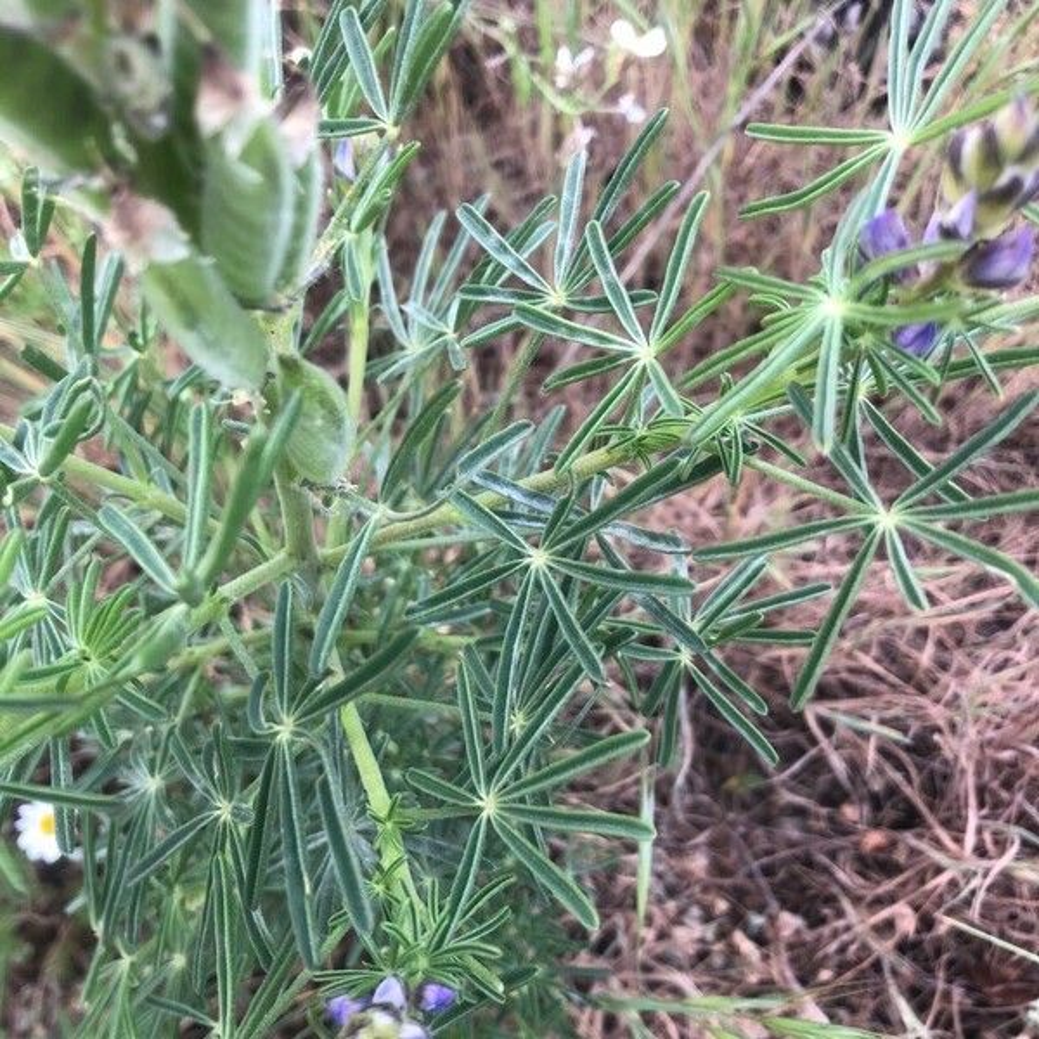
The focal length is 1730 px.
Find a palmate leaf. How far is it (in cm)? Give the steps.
Pixel: (296, 859)
Edge pixels: (283, 742), (309, 967)
Size in the image = sqrt((309 - 283)^2 + (967 - 742)^2) = 226 px
Real size: about 4.2 cm
Depth = focal length * real size / size in the image = 1730 * 4.2 / 226 = 32.2 cm
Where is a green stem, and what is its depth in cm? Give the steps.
Pixel: (378, 804)
Edge pixels: (347, 705), (419, 911)
Size in the image = sqrt((419 - 347)^2 + (911 - 705)^2) = 218 px
Real size: about 4.3 cm
Depth = focal length * real size / size in the image = 1730 * 4.3 / 218 = 34.1 cm
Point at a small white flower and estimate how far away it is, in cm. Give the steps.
Pixel: (37, 832)
Edge pixels: (30, 802), (47, 863)
Size in the image = sqrt((47 - 30)^2 + (863 - 802)^2) = 63 px
Real size: about 1.8 cm
Depth = focal length * real size / size in the image = 1730 * 1.8 / 63 = 49.4 cm
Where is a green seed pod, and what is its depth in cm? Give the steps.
Pixel: (248, 212)
Edge pixels: (248, 303), (260, 120)
Size in the image = sqrt((260 - 248)^2 + (303 - 120)^2) = 183 px
Real size: about 2.6 cm
Depth = focal length * real size / size in the image = 1730 * 2.6 / 183 = 24.6 cm
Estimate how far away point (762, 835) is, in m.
0.53
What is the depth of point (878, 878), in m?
0.52
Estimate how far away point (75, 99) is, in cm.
23.2
